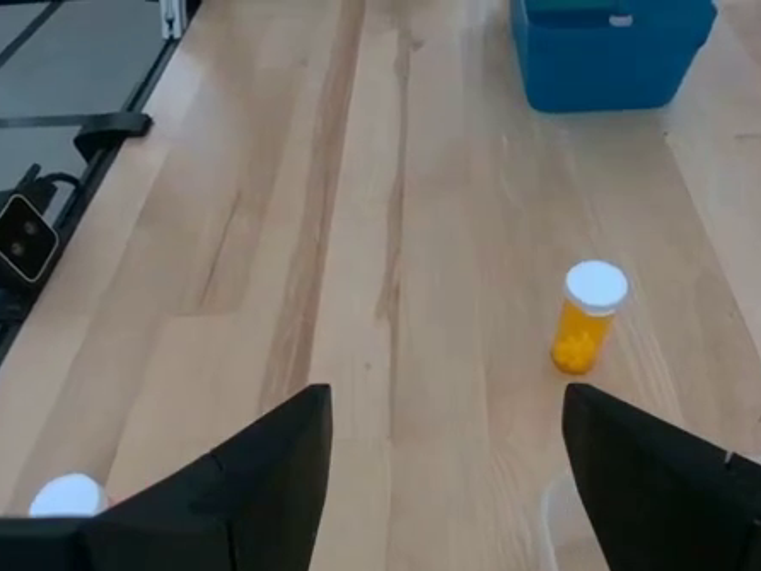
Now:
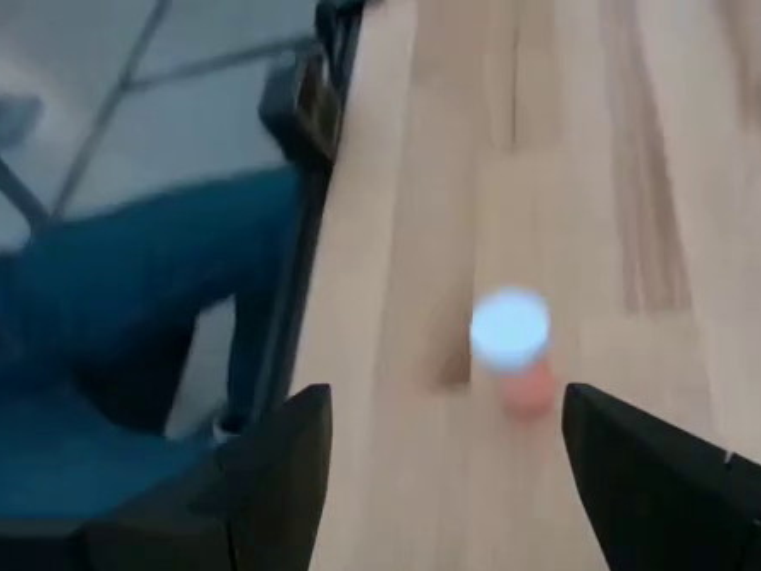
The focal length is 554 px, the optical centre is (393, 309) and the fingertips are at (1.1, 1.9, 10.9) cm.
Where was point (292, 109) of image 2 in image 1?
out of view
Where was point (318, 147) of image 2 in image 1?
[17, 277]
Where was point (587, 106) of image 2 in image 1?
[269, 282]
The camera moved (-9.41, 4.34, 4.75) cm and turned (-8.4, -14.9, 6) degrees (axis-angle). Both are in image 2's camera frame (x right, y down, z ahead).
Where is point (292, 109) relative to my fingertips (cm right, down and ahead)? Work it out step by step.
Same point in image 1: out of view, so can't triangulate
Estimated depth ~ 30.5 cm
Right of the camera = (x - centre x) * depth / focal length = (292 - 393) * 30.5 / 554 = -5.6 cm
Down from the camera = (y - centre y) * depth / focal length = (109 - 309) * 30.5 / 554 = -11.0 cm
Offset = (right, down, depth) - fingertips = (-5.6, -11.0, 30.5) - (1.1, 1.9, 10.9) = (-6.7, -12.9, 19.6) cm
Is that point where the fingertips would close? no
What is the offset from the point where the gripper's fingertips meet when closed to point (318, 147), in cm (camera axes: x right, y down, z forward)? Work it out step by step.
Same point in image 1: (17, 277)
Lens distortion: small
With the camera's turn undone = (17, 277) rotated by (8.4, 14.9, -6) degrees = (191, 232)
Shift in x = 191 - 318 = -127 px
Pixels from centre = 191 - 393 = -202 px
Depth = (focal length * move right - pixels from centre * move ahead) / shift = (554 * (-9.41) - (-202) * 4.75) / (-127) = (-5213.14 - (-959.5)) / (-127) = -4253.64 / (-127) = 33.5 cm
Right of the camera = (x - centre x) * depth / focal length = (318 - 393) * 33.5 / 554 = -4.5 cm
Down from the camera = (y - centre y) * depth / focal length = (147 - 309) * 33.5 / 554 = -9.8 cm
Offset = (right, down, depth) - fingertips = (-4.5, -9.8, 33.5) - (1.1, 1.9, 10.9) = (-5.6, -11.7, 22.6) cm
Is that point where the fingertips would close? no
